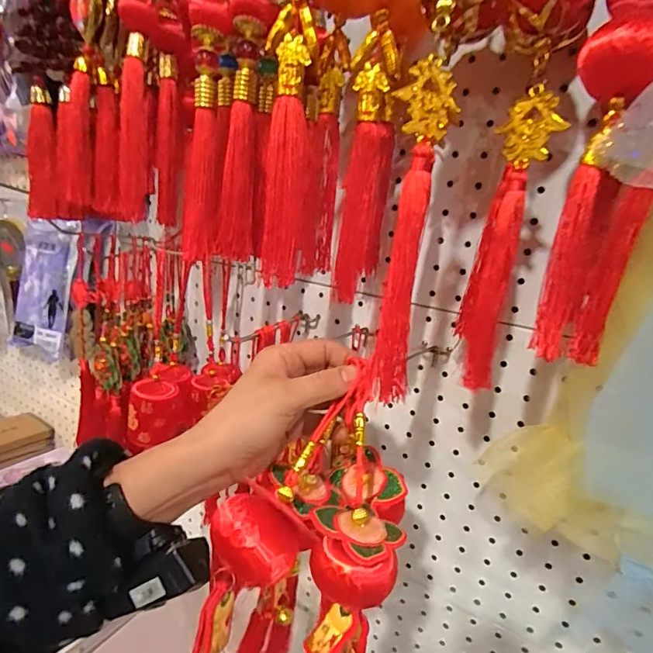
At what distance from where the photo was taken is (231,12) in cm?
32.6

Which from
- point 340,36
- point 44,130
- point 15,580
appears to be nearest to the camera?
point 15,580

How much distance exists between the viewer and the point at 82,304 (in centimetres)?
53.9

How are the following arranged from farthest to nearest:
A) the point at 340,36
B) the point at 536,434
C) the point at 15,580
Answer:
the point at 536,434, the point at 340,36, the point at 15,580

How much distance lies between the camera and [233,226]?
0.362 meters

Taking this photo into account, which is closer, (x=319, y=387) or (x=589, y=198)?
(x=589, y=198)

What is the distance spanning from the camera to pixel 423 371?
43.0 centimetres

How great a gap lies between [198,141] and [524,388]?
1.136 feet

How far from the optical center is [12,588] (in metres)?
0.253

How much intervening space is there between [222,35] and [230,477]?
0.329 metres

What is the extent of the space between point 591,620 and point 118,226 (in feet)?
2.334

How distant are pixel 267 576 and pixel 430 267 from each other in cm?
28.7

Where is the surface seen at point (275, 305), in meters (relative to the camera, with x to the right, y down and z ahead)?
(-0.060, -0.024, 0.512)

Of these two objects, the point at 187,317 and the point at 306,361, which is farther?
the point at 187,317

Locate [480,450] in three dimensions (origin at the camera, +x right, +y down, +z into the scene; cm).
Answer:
(14.5, 11.7, 41.2)

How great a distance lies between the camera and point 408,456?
1.493ft

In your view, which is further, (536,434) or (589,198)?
(536,434)

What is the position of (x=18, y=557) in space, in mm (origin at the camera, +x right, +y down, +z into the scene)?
(-181, 136, 256)

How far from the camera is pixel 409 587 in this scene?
1.567 ft

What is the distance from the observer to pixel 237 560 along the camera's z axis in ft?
0.784

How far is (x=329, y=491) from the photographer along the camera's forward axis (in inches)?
12.40

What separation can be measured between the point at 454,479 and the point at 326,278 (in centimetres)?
24.4

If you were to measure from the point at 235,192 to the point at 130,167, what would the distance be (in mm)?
107
